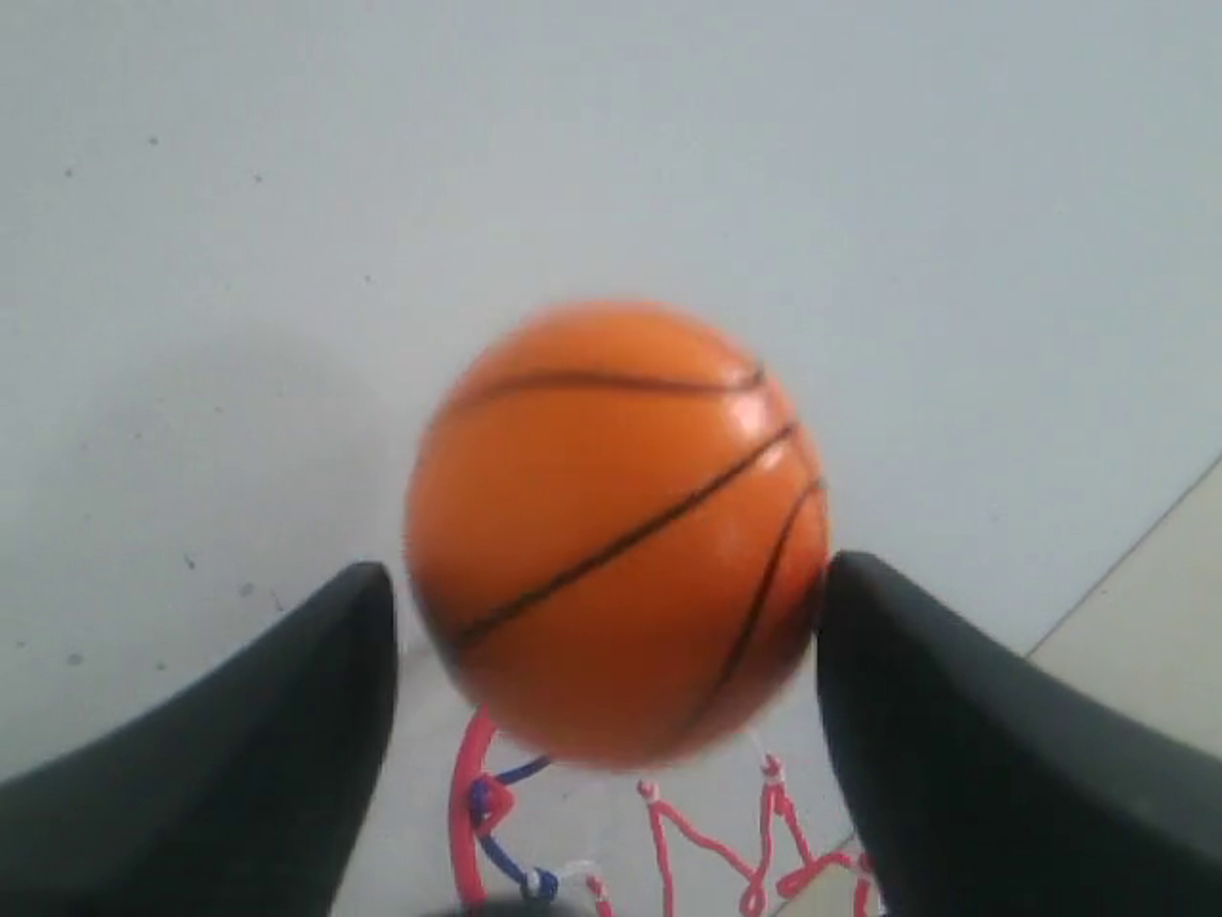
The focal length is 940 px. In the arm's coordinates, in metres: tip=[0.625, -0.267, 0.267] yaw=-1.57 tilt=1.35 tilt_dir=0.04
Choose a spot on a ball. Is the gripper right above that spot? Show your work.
Ball: pixel (617, 526)
Where the gripper would land: (620, 666)
Error right in the picture ≈ 0.003 m
Error up in the picture ≈ 0.005 m
Picture right, in the arm's axes = (cos(yaw), sin(yaw)) = (cos(-1.57), sin(-1.57)) = (0.001, -1.000)
Picture up, in the arm's axes = (-sin(yaw), cos(yaw)) = (1.000, 0.001)
Move = error right * picture right + error up * picture up = 0.003 * (0.001, -1.000) + 0.005 * (1.000, 0.001) = (0.005, -0.003) m
Goal = tip + move = (0.625, -0.267) + (0.005, -0.003) = (0.630, -0.270) m
Length of the move = sqrt(0.005^2 + (-0.003)^2) = 0.006 m
Lined up (within 0.02 m)? 0.006 < 0.02, so yes
